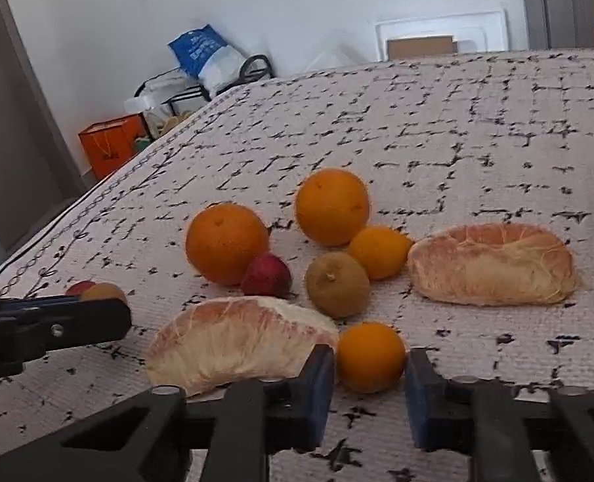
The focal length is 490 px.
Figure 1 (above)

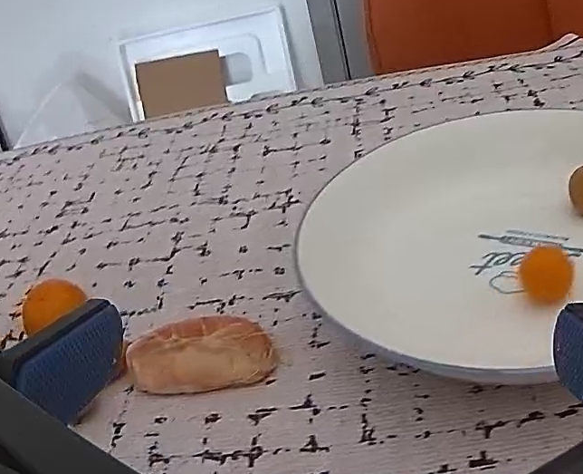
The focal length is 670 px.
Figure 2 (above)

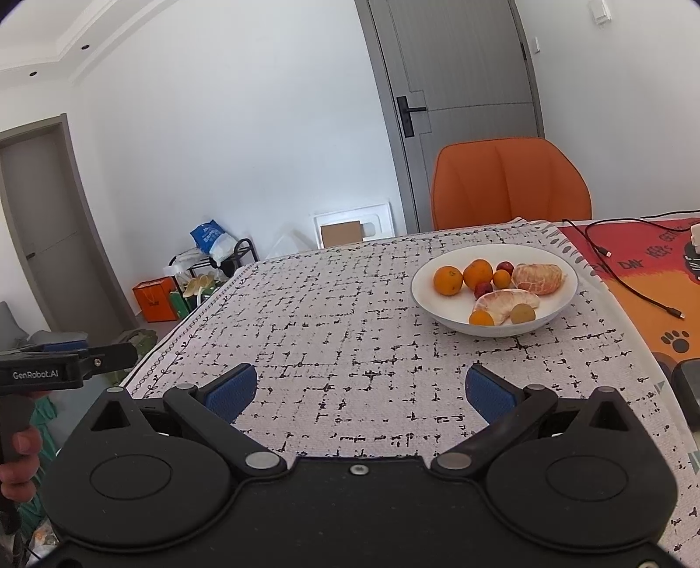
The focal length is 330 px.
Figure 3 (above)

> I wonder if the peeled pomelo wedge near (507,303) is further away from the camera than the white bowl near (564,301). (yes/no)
yes
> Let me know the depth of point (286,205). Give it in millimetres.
1944 mm
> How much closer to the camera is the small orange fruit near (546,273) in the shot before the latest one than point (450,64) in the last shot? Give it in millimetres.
1123 mm
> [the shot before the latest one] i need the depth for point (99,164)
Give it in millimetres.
544 mm
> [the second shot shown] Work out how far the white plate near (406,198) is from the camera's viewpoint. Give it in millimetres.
358 mm
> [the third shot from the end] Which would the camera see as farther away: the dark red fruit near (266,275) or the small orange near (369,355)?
the dark red fruit
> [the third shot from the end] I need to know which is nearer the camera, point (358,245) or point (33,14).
point (358,245)
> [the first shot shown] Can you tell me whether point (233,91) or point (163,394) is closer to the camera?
point (163,394)
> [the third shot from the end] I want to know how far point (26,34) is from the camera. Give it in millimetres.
2224 mm
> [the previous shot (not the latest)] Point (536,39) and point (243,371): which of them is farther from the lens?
point (536,39)
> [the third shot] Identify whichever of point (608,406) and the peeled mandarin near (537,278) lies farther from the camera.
the peeled mandarin near (537,278)
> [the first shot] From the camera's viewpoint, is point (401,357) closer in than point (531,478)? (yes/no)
no
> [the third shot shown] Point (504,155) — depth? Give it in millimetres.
826 mm
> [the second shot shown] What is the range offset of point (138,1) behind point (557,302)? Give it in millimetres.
1448 mm
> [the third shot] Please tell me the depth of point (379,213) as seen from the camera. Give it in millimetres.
1852 mm
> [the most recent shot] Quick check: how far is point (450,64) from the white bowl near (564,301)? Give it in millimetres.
1660 mm
